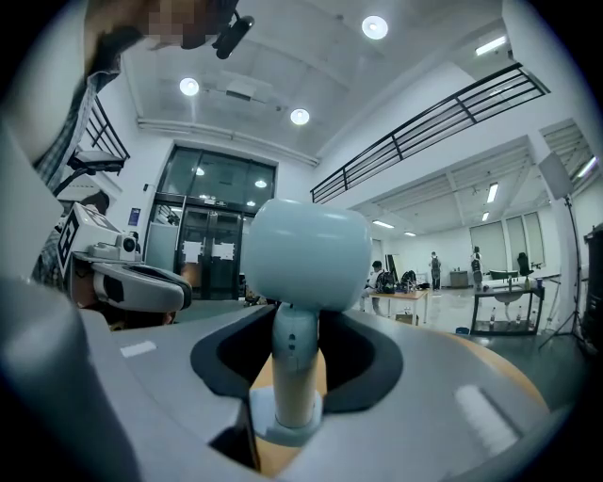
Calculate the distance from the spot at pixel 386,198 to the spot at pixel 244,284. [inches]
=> roughly 151.0 inches
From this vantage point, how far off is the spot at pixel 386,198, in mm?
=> roughly 2633 millimeters
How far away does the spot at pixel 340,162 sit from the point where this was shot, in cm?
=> roughly 338.5 centimeters
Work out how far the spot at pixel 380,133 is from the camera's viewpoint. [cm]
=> roughly 236.8 centimeters
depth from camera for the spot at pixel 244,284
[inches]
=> roughly 130.9 inches
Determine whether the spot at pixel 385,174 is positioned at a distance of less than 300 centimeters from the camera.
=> yep
